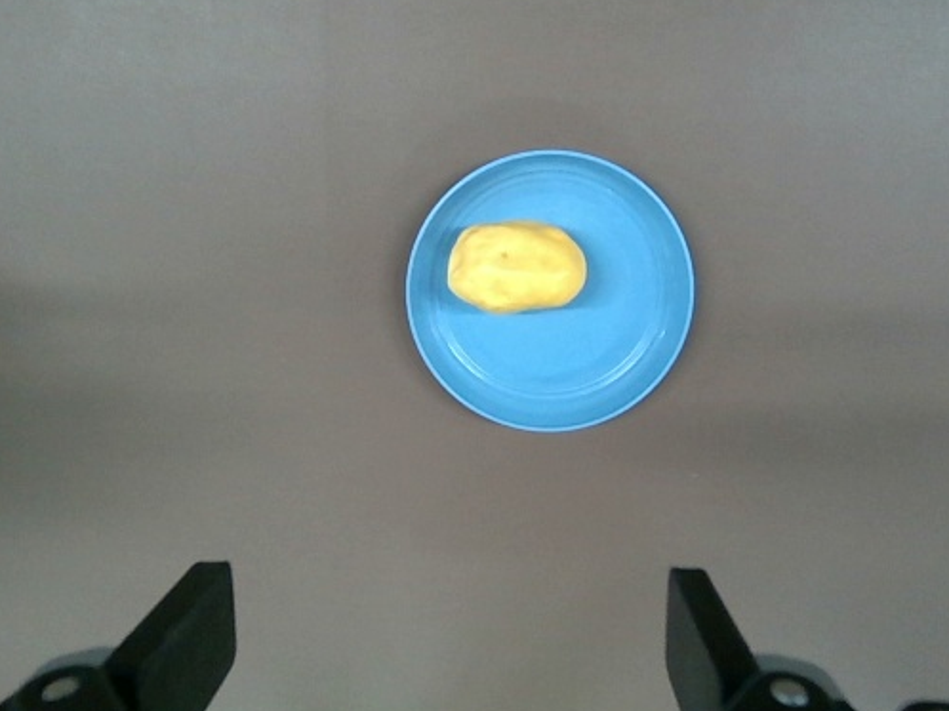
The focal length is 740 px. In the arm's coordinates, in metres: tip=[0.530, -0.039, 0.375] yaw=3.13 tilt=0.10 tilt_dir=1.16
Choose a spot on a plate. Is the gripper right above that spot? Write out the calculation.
Plate: at (563, 368)
Where the gripper would land: (502, 303)
Gap right in the image ≈ 0.042 m
Gap up in the image ≈ -0.061 m
Image right, in the arm's axes = (cos(yaw), sin(yaw)) = (cos(3.13), sin(3.13)) = (-1.000, 0.012)
Image up, in the arm's axes = (-sin(yaw), cos(yaw)) = (-0.012, -1.000)
Move = gap right × image right + gap up × image up = 0.042 × (-1.000, 0.012) + (-0.061) × (-0.012, -1.000) = (-0.041, 0.062) m
Target = tip + move = (0.530, -0.039) + (-0.041, 0.062) = (0.489, 0.023) m
Distance to move = √((-0.041)² + 0.062²) = 0.074 m
Lined up (within 0.02 m)? 0.074 ≥ 0.02, so no
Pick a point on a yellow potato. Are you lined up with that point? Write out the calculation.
Yellow potato: at (507, 267)
Where the gripper would land: (502, 303)
Gap right in the image ≈ 0.004 m
Gap up in the image ≈ 0.023 m
Image right, in the arm's axes = (cos(yaw), sin(yaw)) = (cos(3.13), sin(3.13)) = (-1.000, 0.012)
Image up, in the arm's axes = (-sin(yaw), cos(yaw)) = (-0.012, -1.000)
Move = gap right × image right + gap up × image up = 0.004 × (-1.000, 0.012) + 0.023 × (-0.012, -1.000) = (-0.004, -0.023) m
Target = tip + move = (0.530, -0.039) + (-0.004, -0.023) = (0.526, -0.062) m
Distance to move = √((-0.004)² + (-0.023)²) = 0.023 m
Lined up (within 0.02 m)? 0.023 ≥ 0.02, so no
